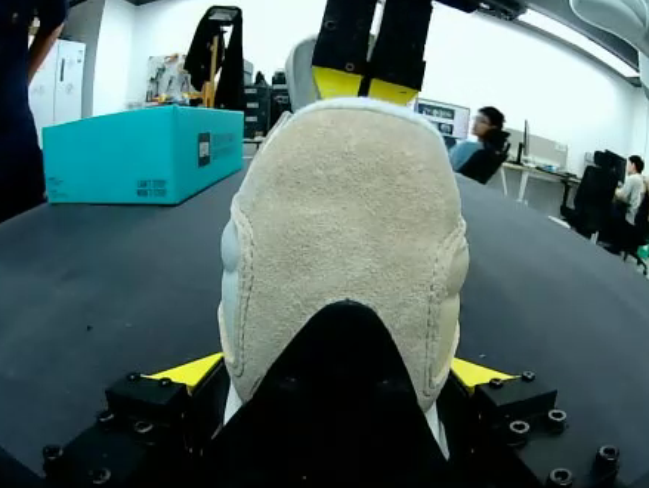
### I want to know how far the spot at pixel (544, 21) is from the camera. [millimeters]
Roughly 2054 mm.

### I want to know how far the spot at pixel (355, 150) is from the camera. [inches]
Roughly 2.8 in.

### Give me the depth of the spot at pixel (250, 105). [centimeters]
Roughly 251.8 cm.

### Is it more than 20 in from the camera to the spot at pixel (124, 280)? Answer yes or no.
No.

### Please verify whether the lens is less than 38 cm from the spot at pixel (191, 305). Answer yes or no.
Yes.

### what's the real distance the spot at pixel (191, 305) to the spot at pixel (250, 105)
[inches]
Roughly 106.6 in.

